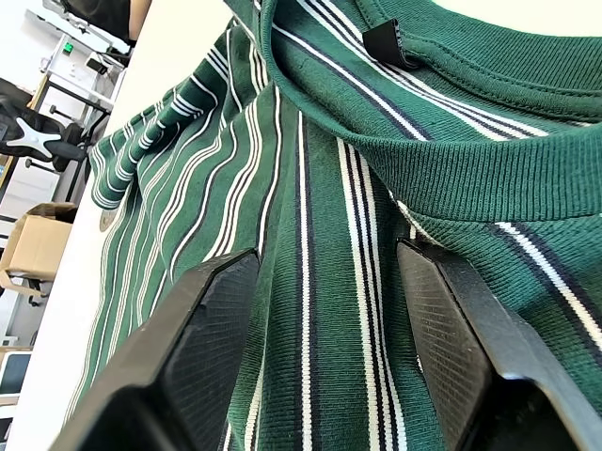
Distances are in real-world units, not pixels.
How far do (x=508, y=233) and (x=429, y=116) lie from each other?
4.9cm

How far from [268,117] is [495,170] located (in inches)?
5.14

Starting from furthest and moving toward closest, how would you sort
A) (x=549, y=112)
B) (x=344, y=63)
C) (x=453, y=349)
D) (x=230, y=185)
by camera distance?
(x=230, y=185) > (x=344, y=63) > (x=549, y=112) > (x=453, y=349)

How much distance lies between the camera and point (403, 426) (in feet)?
0.26

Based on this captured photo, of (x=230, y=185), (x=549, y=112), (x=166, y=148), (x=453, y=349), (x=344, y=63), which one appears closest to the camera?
(x=453, y=349)

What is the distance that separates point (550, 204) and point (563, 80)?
47 mm

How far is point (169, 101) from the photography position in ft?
0.79

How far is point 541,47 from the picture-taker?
93 mm

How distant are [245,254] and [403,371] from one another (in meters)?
0.06

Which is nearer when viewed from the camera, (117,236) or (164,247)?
(164,247)

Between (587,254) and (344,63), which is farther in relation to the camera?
(344,63)

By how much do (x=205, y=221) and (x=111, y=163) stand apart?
0.20m

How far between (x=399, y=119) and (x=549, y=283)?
67 mm

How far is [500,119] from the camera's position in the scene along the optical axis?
8.8cm

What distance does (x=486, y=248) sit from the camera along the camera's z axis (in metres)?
0.07

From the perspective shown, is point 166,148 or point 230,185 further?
point 166,148

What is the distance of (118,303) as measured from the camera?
234 millimetres

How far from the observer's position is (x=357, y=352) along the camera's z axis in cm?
8.8

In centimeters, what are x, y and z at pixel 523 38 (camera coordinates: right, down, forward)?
(7.4, -7.0, 9.7)

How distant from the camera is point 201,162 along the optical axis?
0.20m

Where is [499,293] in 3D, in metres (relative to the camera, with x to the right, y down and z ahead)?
(0.048, 0.013, 0.072)

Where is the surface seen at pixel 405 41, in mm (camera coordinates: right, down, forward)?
(39, -83, 118)

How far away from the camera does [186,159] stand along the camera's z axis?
0.721 ft
